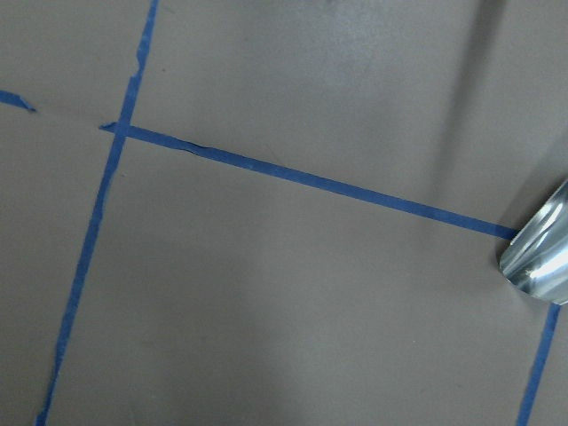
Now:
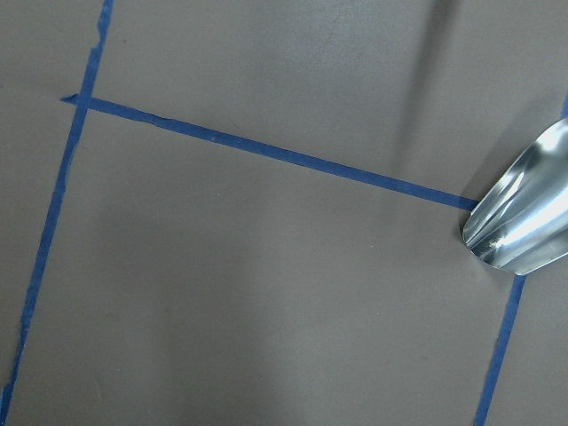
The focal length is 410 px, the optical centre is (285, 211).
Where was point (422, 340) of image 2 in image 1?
[459, 368]
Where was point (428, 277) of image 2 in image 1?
[464, 305]
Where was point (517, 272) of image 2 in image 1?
[554, 301]
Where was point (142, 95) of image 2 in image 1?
[180, 123]
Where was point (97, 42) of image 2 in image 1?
[136, 71]
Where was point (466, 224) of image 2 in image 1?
[504, 252]
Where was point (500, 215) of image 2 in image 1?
[536, 245]
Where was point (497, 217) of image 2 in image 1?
[534, 247]
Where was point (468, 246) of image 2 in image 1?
[505, 275]
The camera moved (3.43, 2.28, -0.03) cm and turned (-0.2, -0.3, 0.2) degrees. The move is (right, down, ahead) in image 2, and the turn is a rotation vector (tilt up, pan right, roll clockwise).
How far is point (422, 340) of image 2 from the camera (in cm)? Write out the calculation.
In image 1: (459, 368)
Lens distortion: small
Without the rotation = (459, 368) rotated by (0.2, 0.3, -0.2) degrees = (462, 366)
Disparity in x = 462 - 422 = 40 px
Pixels from centre = 462 - 285 = 177 px
Depth = (focal length × move right - pixels from centre × move ahead) / disparity = (410 × 3.43 - 177 × (-0.03)) / 40 = (1406.3 - (-5.31)) / 40 = 1411.61 / 40 = 35.3 cm
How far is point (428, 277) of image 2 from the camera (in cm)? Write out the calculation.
In image 1: (464, 305)
Lens distortion: small
Without the rotation = (464, 305) rotated by (0.2, 0.3, -0.2) degrees = (467, 303)
Disparity in x = 467 - 428 = 39 px
Pixels from centre = 467 - 285 = 182 px
Depth = (focal length × move right - pixels from centre × move ahead) / disparity = (410 × 3.43 - 182 × (-0.03)) / 39 = (1406.3 - (-5.46)) / 39 = 1411.76 / 39 = 36.2 cm
